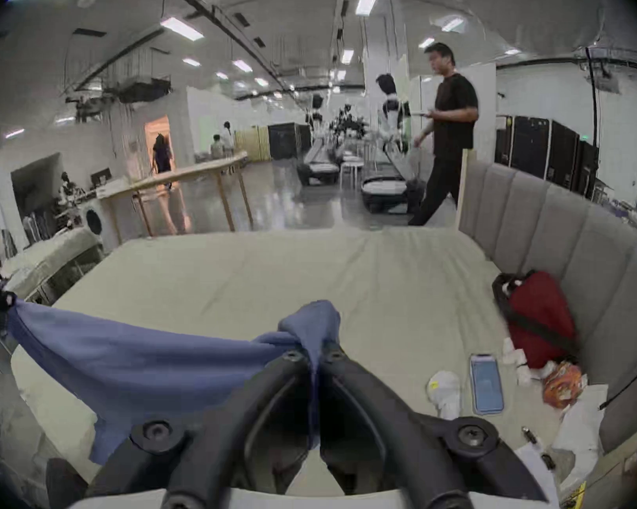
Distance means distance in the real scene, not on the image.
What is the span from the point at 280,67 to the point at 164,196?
5596 millimetres

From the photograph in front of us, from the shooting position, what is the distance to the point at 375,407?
62 mm

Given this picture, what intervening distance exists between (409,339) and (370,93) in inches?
228.65

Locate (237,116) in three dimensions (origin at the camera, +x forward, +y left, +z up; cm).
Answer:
(631.2, 277.2, 468.6)

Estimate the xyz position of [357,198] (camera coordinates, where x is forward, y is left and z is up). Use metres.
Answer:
(2.984, -0.540, 0.777)

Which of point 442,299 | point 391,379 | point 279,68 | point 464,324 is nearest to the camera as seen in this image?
point 391,379

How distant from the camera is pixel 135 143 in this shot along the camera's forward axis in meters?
5.144

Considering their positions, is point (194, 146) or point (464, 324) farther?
point (194, 146)

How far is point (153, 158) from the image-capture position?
5570mm

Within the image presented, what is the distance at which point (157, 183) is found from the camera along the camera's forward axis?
1.658 meters

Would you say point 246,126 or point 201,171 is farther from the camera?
point 246,126

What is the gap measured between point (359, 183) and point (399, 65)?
7.074 feet

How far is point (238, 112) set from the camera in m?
6.256

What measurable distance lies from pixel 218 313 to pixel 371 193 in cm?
209.3

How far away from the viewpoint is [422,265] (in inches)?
28.64

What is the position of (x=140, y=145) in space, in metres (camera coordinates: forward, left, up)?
(5.353, 6.034, 3.648)

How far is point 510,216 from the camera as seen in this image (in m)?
0.555

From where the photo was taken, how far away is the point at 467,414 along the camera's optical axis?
28.8cm

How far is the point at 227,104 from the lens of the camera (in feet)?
19.836

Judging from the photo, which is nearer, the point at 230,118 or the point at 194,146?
the point at 194,146

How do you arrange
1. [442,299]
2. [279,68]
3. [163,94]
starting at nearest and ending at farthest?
[442,299], [163,94], [279,68]

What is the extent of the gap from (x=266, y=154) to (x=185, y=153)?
8.863 feet

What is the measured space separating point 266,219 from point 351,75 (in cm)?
641.9
